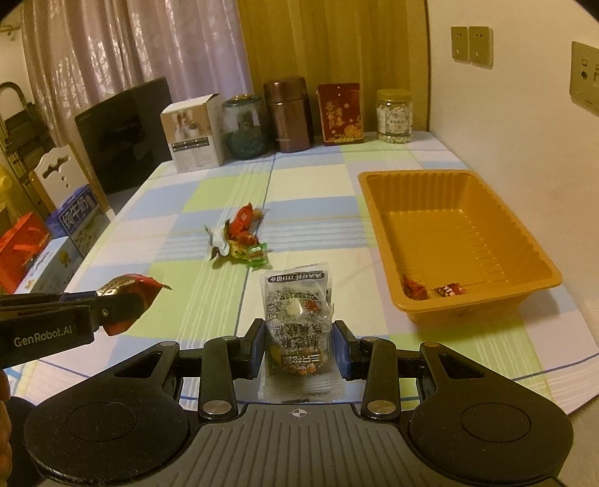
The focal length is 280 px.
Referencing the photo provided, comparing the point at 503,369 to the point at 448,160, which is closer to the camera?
the point at 503,369

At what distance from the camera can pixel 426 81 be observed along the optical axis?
627mm

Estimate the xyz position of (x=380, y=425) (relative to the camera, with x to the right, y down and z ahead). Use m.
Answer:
(0.018, 0.036, 0.051)

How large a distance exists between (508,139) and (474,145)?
13.8 centimetres

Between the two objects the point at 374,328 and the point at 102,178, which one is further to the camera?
the point at 102,178

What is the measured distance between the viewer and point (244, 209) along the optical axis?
1.506ft

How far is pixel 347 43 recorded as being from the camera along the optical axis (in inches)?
22.58

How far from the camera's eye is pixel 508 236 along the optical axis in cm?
30.5

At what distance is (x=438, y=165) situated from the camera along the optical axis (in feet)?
1.841

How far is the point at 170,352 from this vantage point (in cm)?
8.1

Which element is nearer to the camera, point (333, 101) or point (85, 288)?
point (85, 288)

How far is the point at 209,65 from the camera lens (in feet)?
4.173

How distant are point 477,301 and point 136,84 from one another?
1894 mm

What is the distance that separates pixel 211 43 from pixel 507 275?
1688 millimetres

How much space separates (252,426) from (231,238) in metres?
0.403

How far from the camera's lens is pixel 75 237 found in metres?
0.766

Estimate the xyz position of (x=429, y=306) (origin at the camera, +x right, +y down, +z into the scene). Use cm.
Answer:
(11.7, 4.1, 22.7)
